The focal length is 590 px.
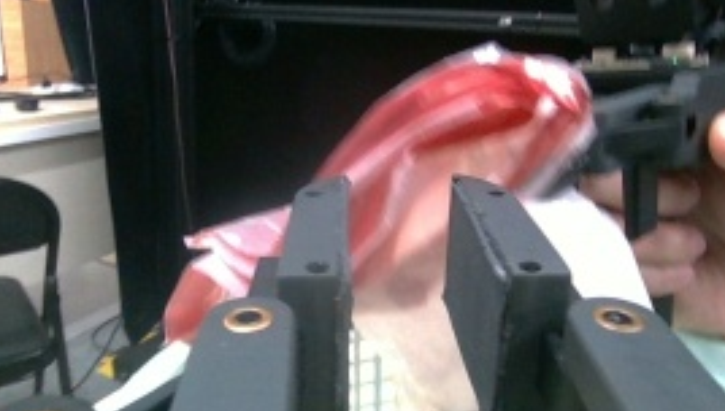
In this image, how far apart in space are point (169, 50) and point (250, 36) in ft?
0.730

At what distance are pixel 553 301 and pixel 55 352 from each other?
1268 mm

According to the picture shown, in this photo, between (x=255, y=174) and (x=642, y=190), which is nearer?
(x=642, y=190)

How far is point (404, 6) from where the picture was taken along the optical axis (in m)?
1.349

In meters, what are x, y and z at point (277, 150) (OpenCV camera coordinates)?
(-0.237, -0.155, 1.621)

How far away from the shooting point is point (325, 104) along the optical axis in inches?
59.30

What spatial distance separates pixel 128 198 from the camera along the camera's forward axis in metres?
1.540

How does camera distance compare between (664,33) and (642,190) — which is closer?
(642,190)

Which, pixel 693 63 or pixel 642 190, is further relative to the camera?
pixel 693 63

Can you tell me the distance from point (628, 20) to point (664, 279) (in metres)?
0.103

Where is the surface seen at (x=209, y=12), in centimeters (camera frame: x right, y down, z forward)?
(-41.1, -52.0, 154.8)

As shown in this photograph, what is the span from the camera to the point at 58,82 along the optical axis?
211.2cm

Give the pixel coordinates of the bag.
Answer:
[447,114]

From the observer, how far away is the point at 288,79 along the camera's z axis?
155.4 centimetres

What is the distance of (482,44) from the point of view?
1.257 metres

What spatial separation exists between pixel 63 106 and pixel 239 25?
24.47 inches

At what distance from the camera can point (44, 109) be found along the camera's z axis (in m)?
1.700

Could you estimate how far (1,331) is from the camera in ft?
3.721
